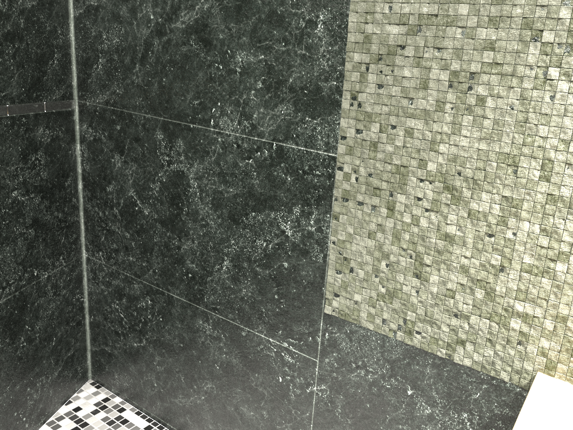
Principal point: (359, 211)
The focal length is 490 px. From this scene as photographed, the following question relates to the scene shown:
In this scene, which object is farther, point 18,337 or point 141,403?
point 141,403

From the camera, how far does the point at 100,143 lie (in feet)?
5.25

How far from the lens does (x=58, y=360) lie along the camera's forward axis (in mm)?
1705

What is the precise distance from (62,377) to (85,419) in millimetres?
170

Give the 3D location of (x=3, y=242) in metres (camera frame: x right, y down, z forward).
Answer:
(-1.01, 0.09, 1.39)

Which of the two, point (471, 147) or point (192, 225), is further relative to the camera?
point (192, 225)

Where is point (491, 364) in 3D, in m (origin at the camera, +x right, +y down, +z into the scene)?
(0.28, 0.33, 1.04)

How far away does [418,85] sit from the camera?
3.29 feet

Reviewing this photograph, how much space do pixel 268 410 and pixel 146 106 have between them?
3.16 feet

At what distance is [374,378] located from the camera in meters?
1.21

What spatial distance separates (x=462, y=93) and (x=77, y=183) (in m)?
1.39

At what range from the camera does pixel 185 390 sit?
1.61 metres

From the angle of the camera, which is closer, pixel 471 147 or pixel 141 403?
pixel 471 147

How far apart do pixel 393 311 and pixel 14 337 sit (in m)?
1.18

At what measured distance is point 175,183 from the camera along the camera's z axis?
145 cm

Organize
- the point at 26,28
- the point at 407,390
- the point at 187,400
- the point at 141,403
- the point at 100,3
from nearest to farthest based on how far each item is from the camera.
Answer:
the point at 407,390
the point at 26,28
the point at 100,3
the point at 187,400
the point at 141,403

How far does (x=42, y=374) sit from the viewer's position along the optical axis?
1.63m

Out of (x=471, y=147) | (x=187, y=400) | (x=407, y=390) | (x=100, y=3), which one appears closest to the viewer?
(x=471, y=147)

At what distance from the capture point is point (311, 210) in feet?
3.96

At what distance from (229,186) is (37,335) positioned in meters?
0.86

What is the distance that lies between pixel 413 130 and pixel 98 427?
4.98 ft

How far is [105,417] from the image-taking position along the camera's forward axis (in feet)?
5.68

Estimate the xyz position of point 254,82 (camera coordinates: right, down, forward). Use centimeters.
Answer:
(-26, -32, 123)
